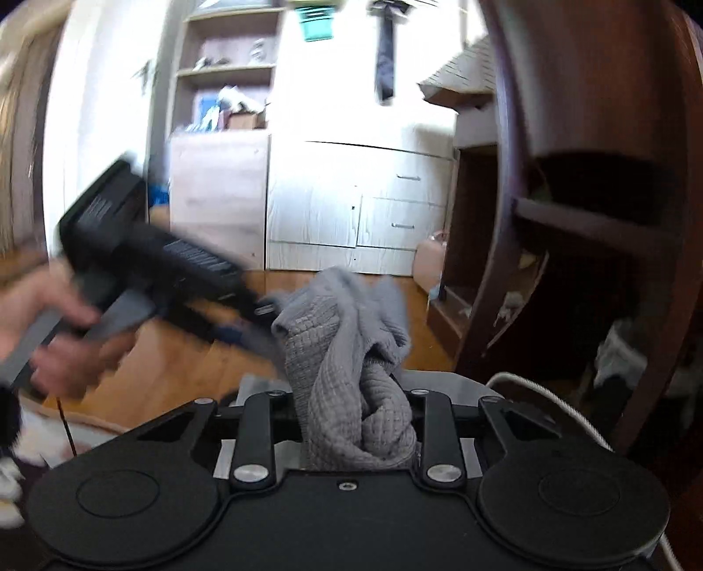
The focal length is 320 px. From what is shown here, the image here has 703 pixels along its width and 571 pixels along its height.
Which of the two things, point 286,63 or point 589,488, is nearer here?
point 589,488

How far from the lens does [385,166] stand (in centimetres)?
128.9

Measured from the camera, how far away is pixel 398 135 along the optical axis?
1.236 metres

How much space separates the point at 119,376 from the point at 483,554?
0.784 metres

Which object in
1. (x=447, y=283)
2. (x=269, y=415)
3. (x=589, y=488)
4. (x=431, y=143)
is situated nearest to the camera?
(x=589, y=488)

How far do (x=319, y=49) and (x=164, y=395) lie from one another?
1.371 meters

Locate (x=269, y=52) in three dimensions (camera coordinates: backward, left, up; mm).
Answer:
(-1242, 373, 1258)

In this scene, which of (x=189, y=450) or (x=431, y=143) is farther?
(x=431, y=143)

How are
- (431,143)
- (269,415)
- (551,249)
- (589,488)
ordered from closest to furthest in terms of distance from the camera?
(589,488)
(269,415)
(551,249)
(431,143)

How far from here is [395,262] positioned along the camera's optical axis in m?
1.454

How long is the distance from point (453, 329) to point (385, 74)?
1040 mm

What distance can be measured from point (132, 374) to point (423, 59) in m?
1.540

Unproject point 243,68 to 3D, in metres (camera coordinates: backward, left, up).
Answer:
(-1.127, 0.451, 1.054)

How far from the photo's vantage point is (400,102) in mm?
1174

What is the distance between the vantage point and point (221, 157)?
1.223m

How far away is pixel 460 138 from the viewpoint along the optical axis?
81.1 centimetres

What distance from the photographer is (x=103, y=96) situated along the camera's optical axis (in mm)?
1104

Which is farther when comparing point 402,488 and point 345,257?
point 345,257

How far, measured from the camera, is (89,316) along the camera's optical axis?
160 millimetres

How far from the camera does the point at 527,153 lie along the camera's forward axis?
0.419m

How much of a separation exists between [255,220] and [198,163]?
37.2cm

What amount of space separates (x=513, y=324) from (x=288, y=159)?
1.068 metres

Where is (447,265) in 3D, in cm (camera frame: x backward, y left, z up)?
(-99.5, -32.7, 12.2)
